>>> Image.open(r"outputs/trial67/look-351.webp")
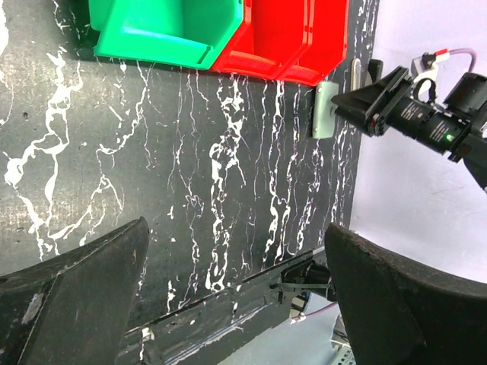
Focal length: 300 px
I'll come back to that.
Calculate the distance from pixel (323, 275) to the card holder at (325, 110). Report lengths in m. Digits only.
0.330
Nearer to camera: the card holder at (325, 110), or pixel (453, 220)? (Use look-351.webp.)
card holder at (325, 110)
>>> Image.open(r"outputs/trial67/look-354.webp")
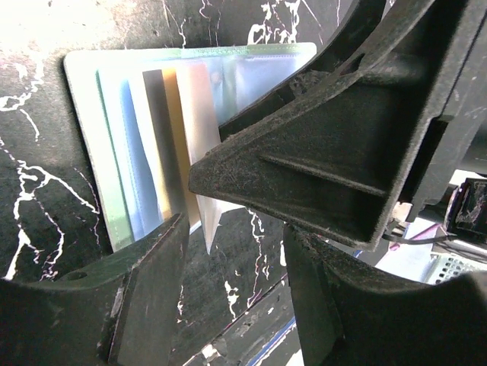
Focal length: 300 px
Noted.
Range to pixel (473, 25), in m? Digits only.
0.080
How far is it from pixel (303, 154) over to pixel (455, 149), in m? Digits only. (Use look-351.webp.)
0.236
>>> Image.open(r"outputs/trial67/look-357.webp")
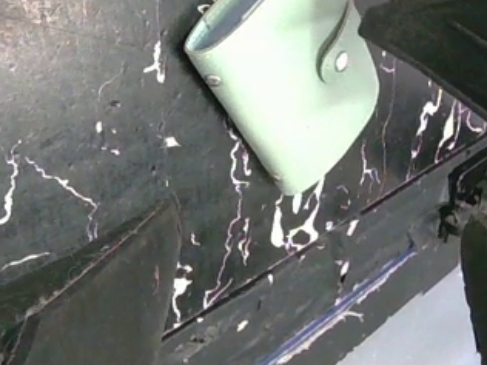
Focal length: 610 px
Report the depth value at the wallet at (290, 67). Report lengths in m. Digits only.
0.252
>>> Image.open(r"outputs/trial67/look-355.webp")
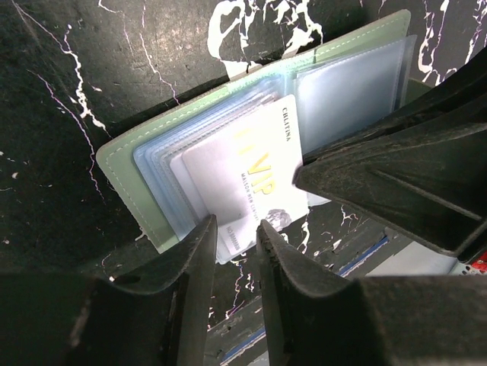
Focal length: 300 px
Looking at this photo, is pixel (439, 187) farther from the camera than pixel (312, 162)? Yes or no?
No
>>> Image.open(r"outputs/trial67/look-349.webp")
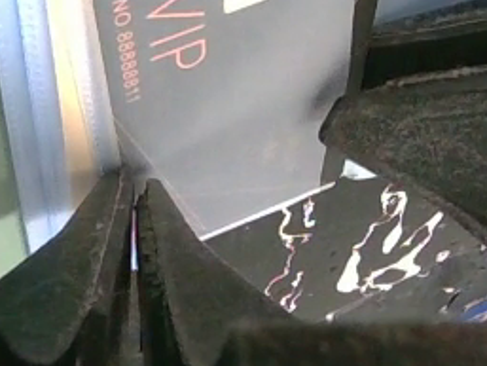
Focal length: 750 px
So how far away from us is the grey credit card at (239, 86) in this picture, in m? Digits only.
0.140
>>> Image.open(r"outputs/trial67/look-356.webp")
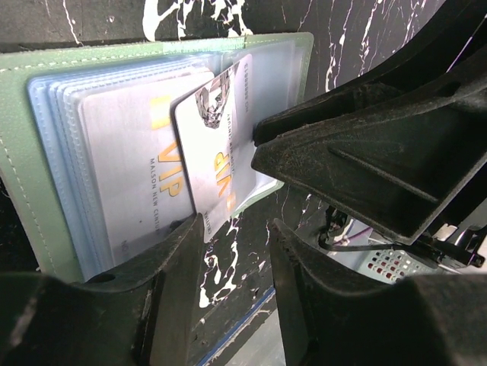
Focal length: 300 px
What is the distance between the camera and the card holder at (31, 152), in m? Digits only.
0.085
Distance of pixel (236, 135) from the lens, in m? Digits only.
0.150
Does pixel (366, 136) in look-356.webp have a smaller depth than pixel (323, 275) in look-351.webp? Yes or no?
Yes
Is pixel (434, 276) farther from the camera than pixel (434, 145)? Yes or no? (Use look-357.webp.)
Yes
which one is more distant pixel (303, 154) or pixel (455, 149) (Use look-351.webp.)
pixel (303, 154)
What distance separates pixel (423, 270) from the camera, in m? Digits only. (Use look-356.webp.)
0.709
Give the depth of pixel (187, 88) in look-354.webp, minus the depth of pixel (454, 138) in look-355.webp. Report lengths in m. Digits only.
0.041
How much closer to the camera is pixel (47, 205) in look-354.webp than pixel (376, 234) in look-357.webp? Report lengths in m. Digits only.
0.277
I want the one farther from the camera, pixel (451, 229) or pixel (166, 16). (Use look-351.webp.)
pixel (451, 229)
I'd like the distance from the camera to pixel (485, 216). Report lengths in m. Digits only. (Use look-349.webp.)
0.151
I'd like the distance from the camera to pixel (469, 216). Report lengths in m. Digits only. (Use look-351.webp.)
0.680
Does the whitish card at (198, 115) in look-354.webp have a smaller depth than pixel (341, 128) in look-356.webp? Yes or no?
No
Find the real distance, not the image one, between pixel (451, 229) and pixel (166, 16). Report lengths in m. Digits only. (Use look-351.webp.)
0.760
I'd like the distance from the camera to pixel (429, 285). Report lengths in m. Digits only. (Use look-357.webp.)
0.512
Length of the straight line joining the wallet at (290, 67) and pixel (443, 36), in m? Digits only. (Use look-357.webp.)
0.065
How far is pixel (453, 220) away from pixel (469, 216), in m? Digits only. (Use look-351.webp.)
0.031
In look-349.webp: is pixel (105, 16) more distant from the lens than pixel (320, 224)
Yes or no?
No
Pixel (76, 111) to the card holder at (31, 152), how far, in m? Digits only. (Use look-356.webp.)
0.018
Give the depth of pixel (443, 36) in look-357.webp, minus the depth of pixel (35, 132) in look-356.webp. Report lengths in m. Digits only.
0.132
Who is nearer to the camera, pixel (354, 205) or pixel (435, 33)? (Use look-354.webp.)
pixel (435, 33)
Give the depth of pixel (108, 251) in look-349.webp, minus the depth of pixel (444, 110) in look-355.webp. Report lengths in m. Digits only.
-0.025
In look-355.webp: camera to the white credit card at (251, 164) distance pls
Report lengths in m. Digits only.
0.139
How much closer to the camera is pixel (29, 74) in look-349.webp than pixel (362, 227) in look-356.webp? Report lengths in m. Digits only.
0.403
